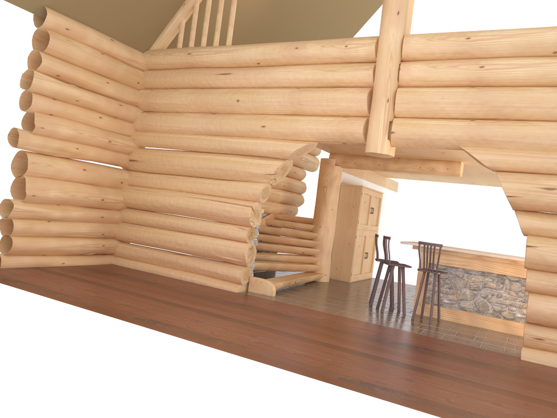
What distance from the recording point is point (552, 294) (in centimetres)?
631

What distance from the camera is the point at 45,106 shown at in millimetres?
8192

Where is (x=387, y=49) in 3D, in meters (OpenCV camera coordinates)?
(1.67, -2.45, 7.42)

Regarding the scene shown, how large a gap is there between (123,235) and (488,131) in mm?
7019

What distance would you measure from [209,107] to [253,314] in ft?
13.7

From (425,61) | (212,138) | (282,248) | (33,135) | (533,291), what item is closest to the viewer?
(533,291)

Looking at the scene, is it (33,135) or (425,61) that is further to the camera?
(33,135)

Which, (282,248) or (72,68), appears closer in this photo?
(72,68)

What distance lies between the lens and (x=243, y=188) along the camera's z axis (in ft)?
28.5

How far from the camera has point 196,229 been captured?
9.03 m

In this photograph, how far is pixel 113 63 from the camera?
9.24 m

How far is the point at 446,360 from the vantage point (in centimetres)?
576

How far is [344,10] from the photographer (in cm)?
1309

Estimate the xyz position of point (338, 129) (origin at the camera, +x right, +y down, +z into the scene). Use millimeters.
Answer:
(964, -1289, 7805)

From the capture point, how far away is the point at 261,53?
8.64m

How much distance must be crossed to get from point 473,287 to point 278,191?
5210 mm

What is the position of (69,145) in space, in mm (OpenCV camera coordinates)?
(-3776, -1154, 8709)

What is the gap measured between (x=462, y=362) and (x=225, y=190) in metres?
4.95

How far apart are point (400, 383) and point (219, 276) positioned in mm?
4627

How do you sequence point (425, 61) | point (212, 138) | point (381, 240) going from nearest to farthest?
point (425, 61) → point (212, 138) → point (381, 240)

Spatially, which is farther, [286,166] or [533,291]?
[286,166]

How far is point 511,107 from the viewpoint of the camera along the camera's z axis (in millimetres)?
6655

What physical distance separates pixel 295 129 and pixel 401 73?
6.29ft
